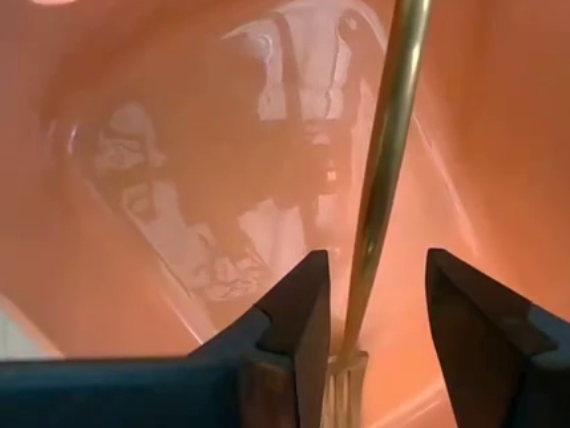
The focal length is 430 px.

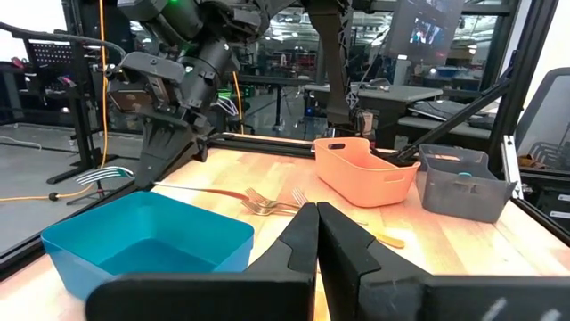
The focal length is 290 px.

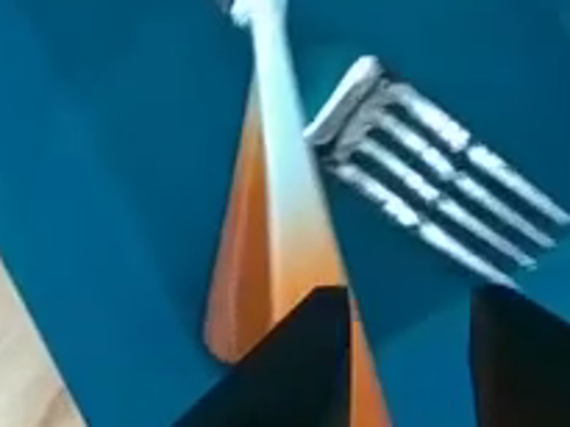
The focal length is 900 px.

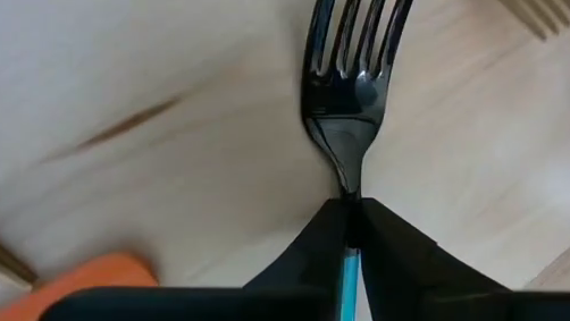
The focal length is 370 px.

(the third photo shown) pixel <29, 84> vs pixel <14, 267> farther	Pixel <29, 84>.
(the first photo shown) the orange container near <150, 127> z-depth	5.9 in.
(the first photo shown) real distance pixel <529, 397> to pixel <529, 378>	0.1 in.
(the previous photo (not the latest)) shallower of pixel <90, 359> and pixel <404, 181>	Pixel <90, 359>.
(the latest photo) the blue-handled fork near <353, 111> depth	3.8 in.
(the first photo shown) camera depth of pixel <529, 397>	2.3 in.
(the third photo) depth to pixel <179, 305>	7.7 in.
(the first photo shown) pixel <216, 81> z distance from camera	5.9 in.
